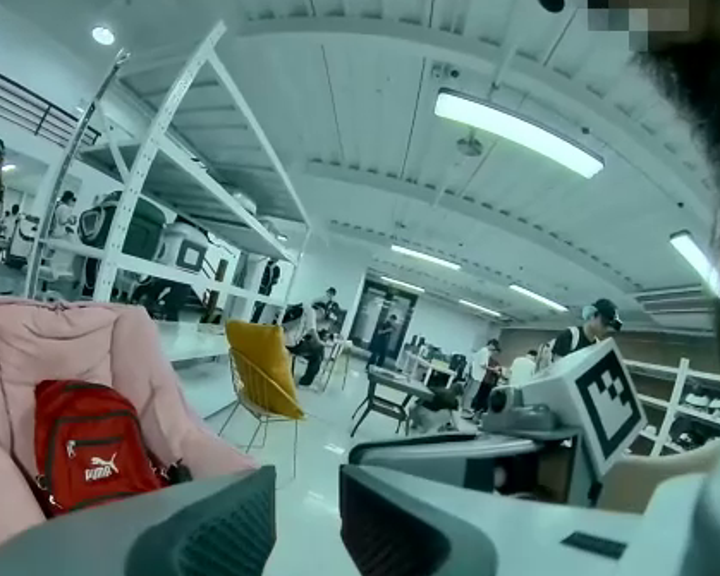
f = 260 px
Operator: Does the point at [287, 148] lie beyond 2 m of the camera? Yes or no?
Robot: Yes
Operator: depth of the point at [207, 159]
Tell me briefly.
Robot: 1.6 m.
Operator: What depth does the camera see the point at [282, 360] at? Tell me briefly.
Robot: Approximately 1.0 m.
